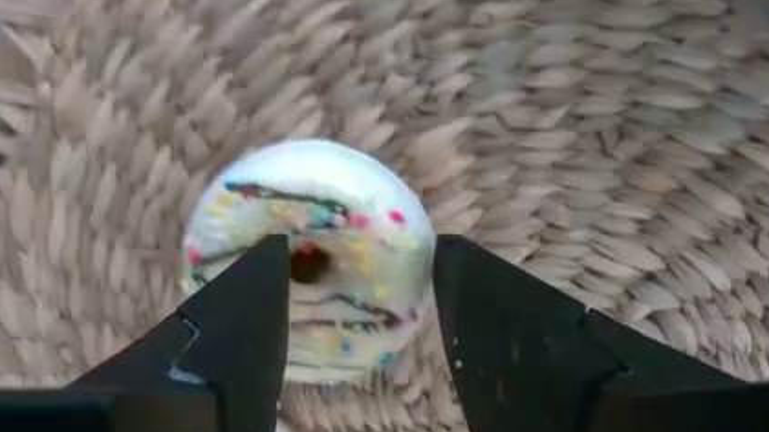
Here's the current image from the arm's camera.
Please say distance from gripper finger tip until the small white-iced sprinkled donut. (in centimeters)
Answer: 1.5 cm.
